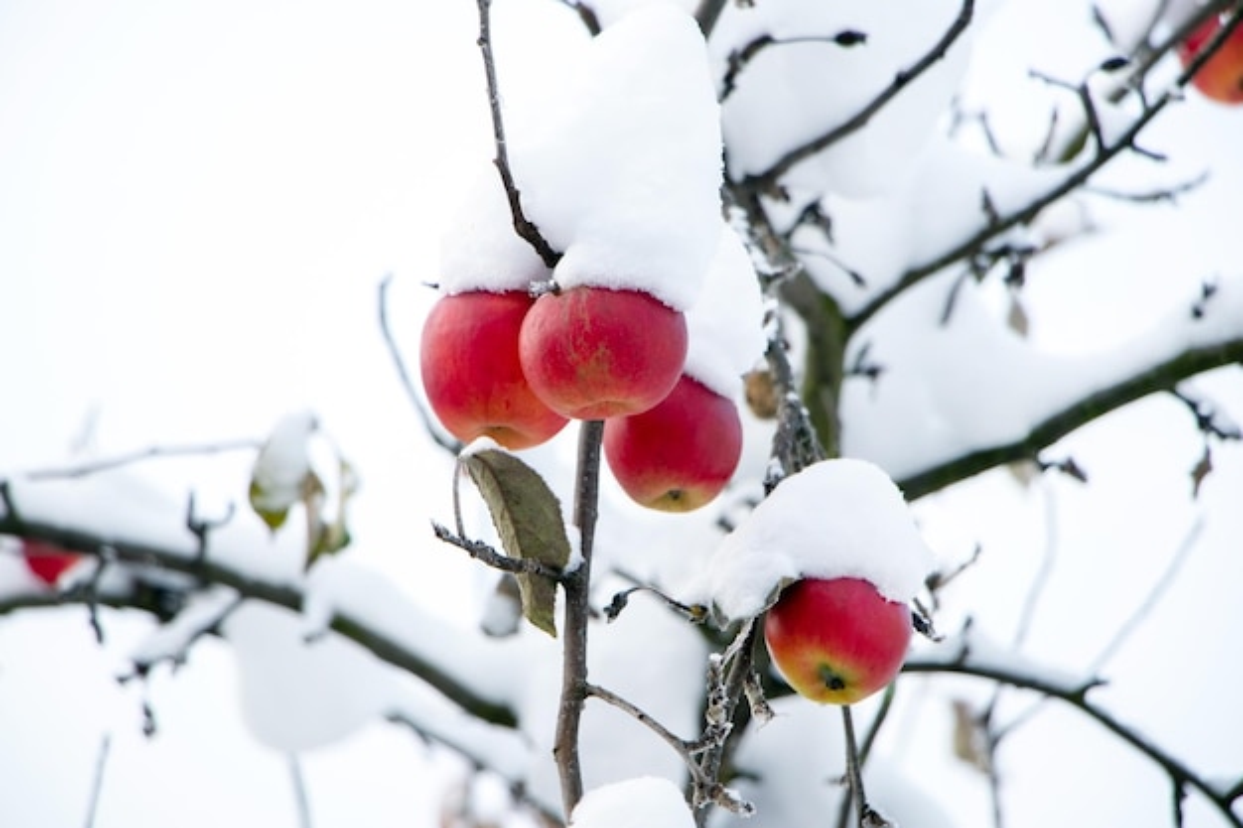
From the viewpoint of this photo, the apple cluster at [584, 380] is 0.705 metres away.
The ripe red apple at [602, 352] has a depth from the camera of 0.702 metres.
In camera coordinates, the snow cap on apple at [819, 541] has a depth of 0.797 metres.
